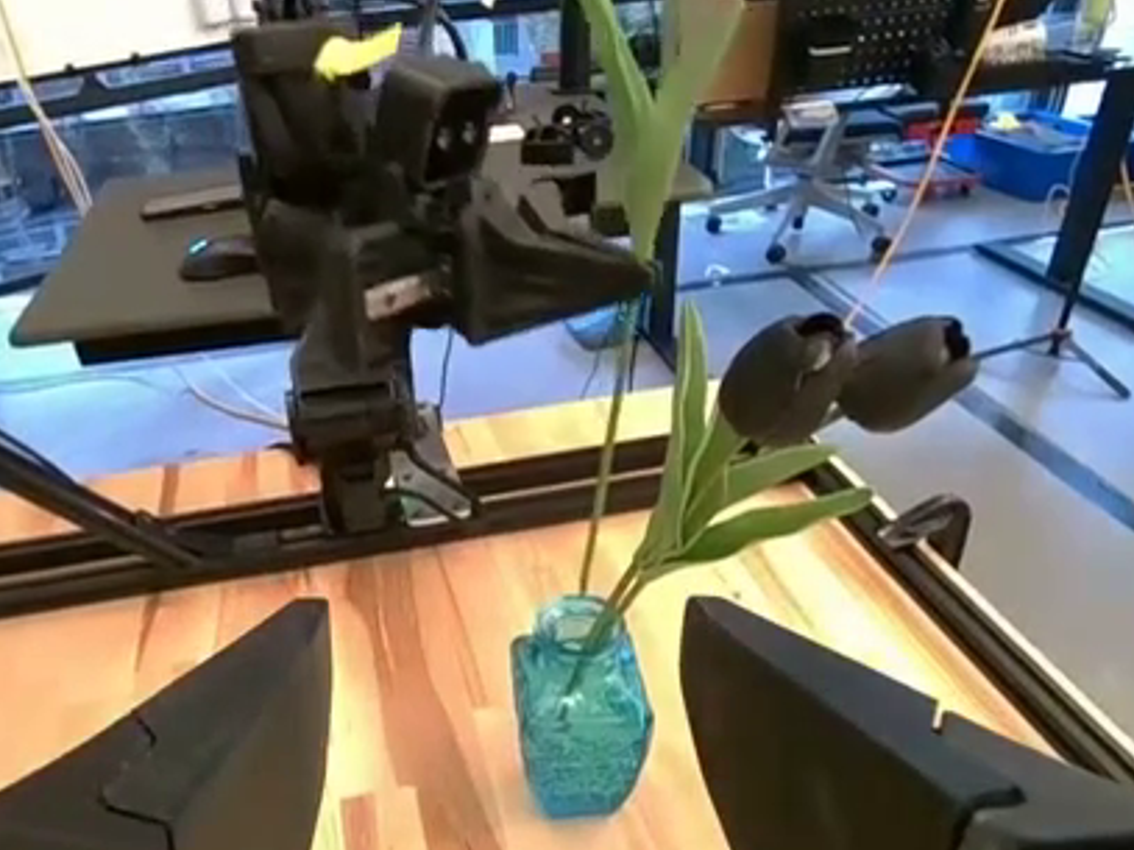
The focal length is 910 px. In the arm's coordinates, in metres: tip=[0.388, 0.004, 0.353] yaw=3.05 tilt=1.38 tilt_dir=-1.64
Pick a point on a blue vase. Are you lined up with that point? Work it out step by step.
Blue vase: pixel (586, 709)
Spot straight below the gripper: below the image
Offset right in the image ≈ 0.042 m
Offset up in the image ≈ 0.241 m
Image right, in the arm's axes = (cos(yaw), sin(yaw)) = (cos(3.05), sin(3.05)) = (-0.996, 0.091)
Image up, in the arm's axes = (-sin(yaw), cos(yaw)) = (-0.091, -0.996)
Move = offset right · image right + offset up · image up = 0.042 · (-0.996, 0.091) + 0.241 · (-0.091, -0.996) = (-0.064, -0.236) m
New position = tip + move = (0.388, 0.004) + (-0.064, -0.236) = (0.324, -0.232) m
Length of the move = √((-0.064)² + (-0.236)²) = 0.245 m
Lined up (within 0.02 m)? 0.245 ≥ 0.02, so no
